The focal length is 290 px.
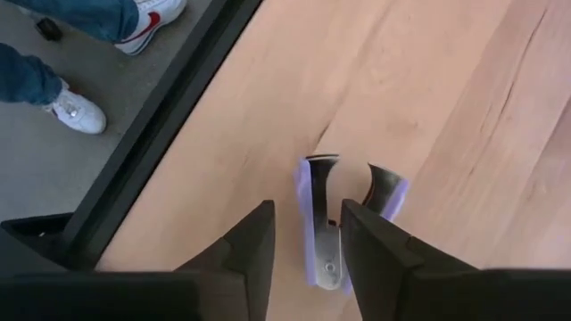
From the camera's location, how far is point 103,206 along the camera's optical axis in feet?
0.415

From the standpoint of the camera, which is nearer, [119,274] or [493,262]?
[119,274]

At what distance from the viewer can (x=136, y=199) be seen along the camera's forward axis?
127 millimetres

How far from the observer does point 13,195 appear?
951mm

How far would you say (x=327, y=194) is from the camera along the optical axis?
13.1 cm

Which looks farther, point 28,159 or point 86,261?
point 28,159

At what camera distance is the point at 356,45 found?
0.448 ft

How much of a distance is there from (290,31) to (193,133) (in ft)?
0.215

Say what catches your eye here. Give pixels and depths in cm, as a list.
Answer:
- purple-and-metal staple remover (326, 222): 11.7 cm

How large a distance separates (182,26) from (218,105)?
3.384 feet

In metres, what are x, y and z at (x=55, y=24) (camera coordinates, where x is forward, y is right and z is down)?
(0.976, -0.775, -0.472)

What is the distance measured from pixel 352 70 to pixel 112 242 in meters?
0.133

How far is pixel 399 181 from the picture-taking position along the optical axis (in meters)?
0.117

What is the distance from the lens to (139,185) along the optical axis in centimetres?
12.7

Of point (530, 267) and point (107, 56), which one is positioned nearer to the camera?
point (530, 267)

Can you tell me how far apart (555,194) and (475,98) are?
2.28 inches

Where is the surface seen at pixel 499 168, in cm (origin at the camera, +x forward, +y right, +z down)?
(13.4, 10.1, 0.2)

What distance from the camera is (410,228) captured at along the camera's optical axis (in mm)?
131
